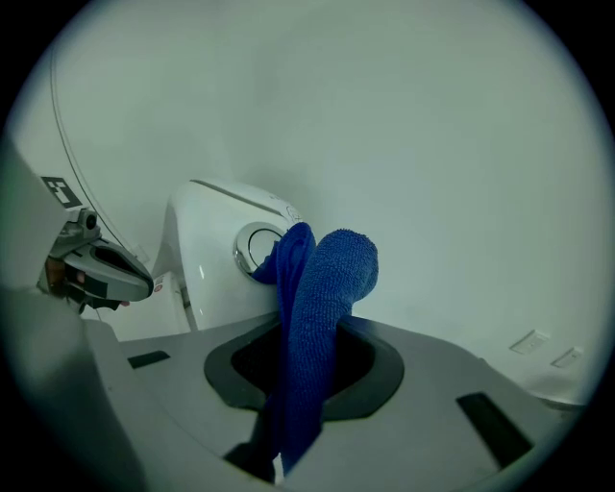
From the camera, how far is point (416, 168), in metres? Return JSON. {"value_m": 0.218}
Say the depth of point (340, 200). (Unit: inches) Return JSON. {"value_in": 13.4}
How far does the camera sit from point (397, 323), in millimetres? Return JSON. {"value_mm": 378}
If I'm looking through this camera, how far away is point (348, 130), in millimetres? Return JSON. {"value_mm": 256}
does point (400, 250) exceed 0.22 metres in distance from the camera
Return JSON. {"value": true}
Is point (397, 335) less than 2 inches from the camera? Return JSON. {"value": false}
